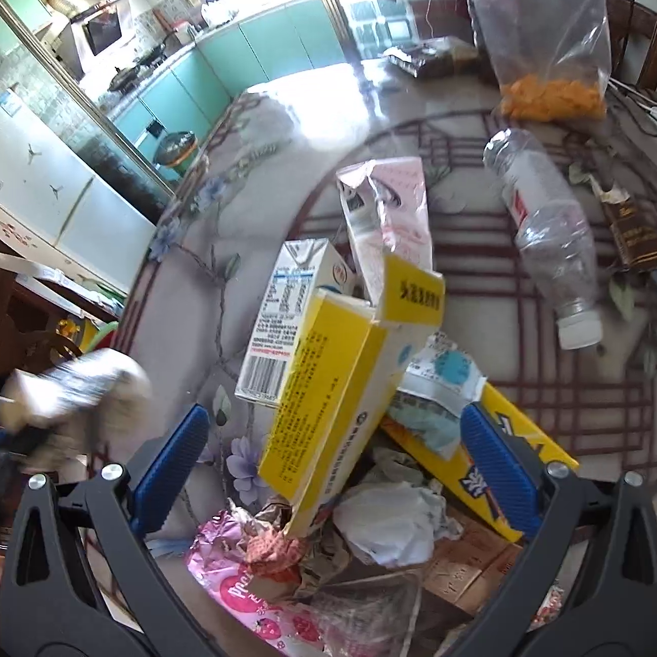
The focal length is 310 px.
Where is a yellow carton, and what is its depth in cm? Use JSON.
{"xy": [355, 352], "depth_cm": 13.5}
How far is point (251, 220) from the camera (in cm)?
31.1
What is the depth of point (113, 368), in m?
0.142
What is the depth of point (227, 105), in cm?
218.4
